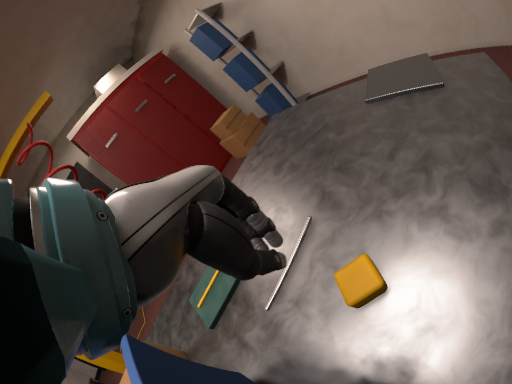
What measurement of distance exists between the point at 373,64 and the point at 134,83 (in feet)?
12.477

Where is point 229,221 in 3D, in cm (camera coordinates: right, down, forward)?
(-1.3, 1.4, 9.2)

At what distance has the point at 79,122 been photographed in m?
2.040

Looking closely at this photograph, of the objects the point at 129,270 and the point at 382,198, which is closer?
the point at 129,270

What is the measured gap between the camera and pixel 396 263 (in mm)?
223

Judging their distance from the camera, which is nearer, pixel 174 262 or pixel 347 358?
pixel 174 262

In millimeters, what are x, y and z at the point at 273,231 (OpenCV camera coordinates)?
(16, 35, 170)

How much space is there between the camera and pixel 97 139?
227.2 centimetres

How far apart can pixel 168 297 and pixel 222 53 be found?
2875mm

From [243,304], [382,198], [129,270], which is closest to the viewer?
[129,270]

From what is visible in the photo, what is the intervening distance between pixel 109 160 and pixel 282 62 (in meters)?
3.132

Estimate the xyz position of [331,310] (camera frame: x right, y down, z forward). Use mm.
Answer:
(122, 191, 254)

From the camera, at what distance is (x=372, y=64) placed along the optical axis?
6.131 ft

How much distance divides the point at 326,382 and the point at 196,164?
11.325 ft

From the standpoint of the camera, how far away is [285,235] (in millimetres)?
434

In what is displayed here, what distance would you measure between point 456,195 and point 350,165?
251 millimetres

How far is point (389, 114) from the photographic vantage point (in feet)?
1.282

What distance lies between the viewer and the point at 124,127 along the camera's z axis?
2540mm

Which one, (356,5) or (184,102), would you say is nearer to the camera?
(356,5)

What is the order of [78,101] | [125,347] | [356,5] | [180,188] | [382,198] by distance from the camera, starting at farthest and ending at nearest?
[78,101] > [356,5] > [382,198] > [125,347] > [180,188]

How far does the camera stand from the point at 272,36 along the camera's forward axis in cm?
220.4

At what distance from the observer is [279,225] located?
46.9cm

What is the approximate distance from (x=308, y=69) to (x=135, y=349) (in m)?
3.267
